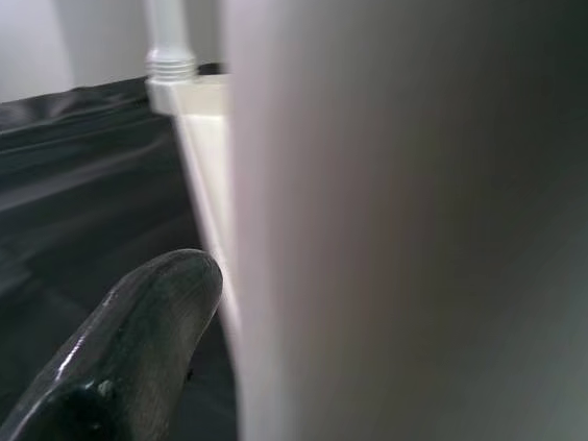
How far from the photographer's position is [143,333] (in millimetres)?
66

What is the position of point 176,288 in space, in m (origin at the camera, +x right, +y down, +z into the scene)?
(-0.022, 0.013, 0.080)

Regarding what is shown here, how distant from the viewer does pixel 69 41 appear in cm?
98.2

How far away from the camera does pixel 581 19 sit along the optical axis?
94 millimetres

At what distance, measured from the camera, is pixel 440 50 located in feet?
0.34

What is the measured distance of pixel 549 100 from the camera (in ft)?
0.34

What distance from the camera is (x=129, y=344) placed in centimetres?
6.3

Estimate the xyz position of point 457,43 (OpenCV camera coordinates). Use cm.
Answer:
(4.0, -4.3, 10.2)

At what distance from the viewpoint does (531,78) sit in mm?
102

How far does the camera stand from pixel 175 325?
7.6 centimetres
